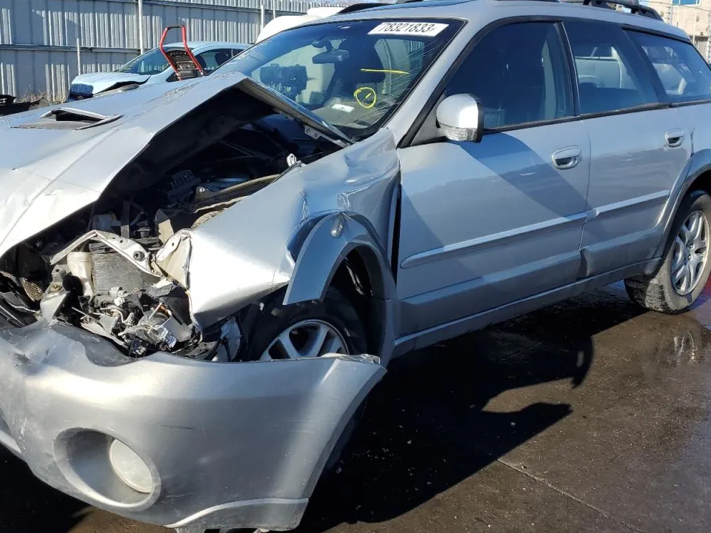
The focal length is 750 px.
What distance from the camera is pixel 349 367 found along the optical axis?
216 cm

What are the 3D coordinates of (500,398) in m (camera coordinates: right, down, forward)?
(0.70, 0.64, 3.67)

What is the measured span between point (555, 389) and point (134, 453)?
7.89 feet

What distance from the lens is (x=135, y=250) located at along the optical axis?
90.6 inches

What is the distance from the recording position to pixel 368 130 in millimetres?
2985

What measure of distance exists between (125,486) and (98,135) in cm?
116

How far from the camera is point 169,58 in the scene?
414cm

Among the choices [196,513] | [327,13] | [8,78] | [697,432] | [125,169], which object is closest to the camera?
[196,513]

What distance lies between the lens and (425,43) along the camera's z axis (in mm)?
3320

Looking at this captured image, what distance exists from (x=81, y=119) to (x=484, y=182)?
5.45 ft

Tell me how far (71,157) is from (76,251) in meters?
0.31

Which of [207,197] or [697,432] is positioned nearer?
[207,197]

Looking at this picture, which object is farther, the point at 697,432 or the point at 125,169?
the point at 697,432

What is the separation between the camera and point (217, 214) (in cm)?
229

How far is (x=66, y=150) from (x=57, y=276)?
0.43 m

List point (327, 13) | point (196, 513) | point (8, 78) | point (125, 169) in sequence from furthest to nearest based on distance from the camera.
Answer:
point (8, 78)
point (327, 13)
point (125, 169)
point (196, 513)

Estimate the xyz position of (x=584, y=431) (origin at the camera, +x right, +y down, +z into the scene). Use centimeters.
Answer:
(103, 74, 342)

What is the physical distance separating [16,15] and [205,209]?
47.1 ft

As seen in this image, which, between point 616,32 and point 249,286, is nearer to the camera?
point 249,286

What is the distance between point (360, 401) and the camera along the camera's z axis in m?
2.18

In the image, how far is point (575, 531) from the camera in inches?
106

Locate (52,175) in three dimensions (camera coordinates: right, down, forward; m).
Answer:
(-0.97, -0.29, 2.35)

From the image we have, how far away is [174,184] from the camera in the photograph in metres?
2.75
